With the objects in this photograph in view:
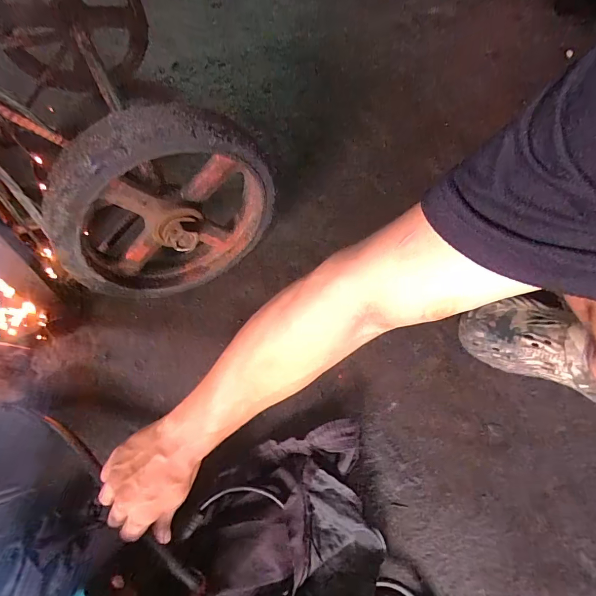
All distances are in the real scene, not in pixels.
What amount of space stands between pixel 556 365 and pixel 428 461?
8.19 inches

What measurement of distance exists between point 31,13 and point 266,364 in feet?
2.615

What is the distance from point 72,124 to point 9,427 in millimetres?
678

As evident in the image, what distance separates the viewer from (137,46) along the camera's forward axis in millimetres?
843

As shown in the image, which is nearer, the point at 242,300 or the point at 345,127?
the point at 242,300

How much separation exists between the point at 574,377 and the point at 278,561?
1.402 feet

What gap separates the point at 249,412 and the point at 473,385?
34.6cm

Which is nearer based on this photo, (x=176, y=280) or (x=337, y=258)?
(x=337, y=258)

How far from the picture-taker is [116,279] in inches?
20.38

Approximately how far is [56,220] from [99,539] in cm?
37.0

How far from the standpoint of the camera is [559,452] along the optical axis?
19.72 inches

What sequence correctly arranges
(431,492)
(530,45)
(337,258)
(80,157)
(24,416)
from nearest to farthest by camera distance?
(337,258) → (80,157) → (431,492) → (24,416) → (530,45)

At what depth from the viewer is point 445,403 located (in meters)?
0.528

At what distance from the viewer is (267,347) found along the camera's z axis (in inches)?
11.81

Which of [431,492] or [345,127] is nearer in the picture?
[431,492]

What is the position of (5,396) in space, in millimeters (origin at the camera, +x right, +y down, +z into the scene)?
(-384, 130, 496)

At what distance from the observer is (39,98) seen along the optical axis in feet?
2.600

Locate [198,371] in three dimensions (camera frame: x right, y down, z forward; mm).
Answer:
(-156, 115, 591)

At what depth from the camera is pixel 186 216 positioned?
488mm

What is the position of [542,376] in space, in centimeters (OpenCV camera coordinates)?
(33.7, 10.8, 52.2)

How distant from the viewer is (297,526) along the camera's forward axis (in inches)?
17.75

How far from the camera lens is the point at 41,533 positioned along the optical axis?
0.459 metres

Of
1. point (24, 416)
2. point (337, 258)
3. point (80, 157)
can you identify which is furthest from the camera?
point (24, 416)
